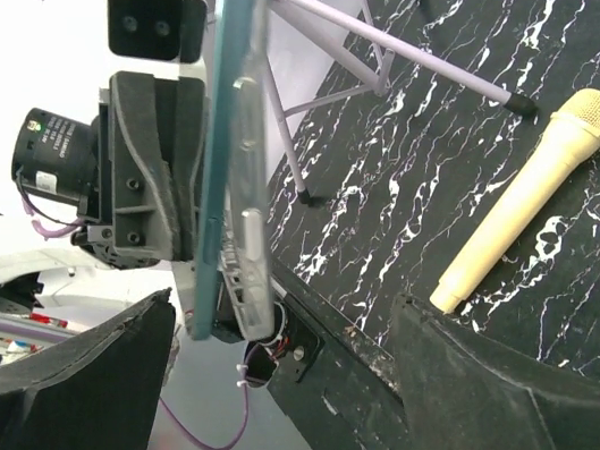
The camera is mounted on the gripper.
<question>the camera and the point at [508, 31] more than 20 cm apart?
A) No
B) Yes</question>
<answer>B) Yes</answer>
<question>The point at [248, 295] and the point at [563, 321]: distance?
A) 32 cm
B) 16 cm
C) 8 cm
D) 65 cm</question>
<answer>A) 32 cm</answer>
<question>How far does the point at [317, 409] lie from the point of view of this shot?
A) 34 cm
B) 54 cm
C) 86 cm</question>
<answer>B) 54 cm</answer>
